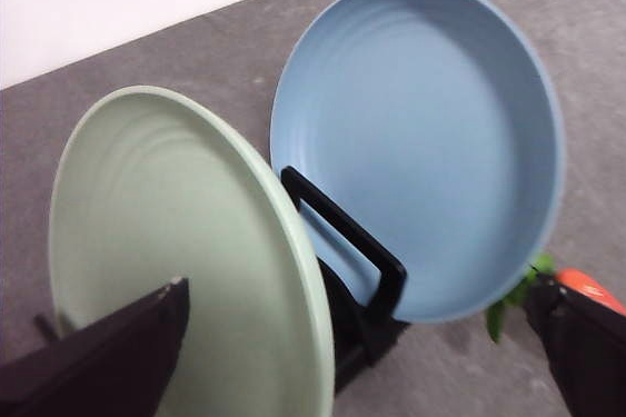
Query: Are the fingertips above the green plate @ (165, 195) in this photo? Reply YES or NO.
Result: NO.
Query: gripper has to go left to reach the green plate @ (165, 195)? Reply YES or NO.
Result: YES.
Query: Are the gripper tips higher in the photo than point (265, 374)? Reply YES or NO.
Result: YES.
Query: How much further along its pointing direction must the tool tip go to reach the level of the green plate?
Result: 11.5 cm ahead.
